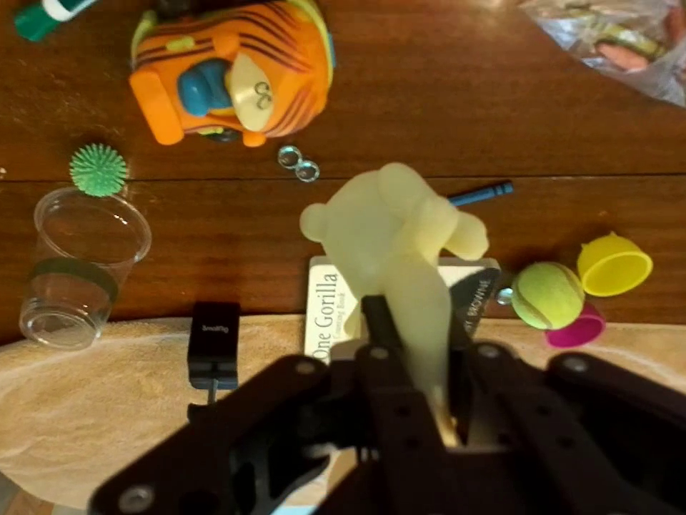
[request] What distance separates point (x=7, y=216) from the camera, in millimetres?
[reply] Close to 431 millimetres.
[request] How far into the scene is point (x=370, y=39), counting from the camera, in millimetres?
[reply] Maybe 344 millimetres.
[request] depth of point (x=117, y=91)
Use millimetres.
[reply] Depth: 357 millimetres.
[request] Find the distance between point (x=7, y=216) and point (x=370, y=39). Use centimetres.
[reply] Approximately 33 centimetres.
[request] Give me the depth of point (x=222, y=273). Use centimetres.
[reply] The camera is 50 centimetres from point (x=222, y=273).
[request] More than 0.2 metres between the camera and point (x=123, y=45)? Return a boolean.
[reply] True
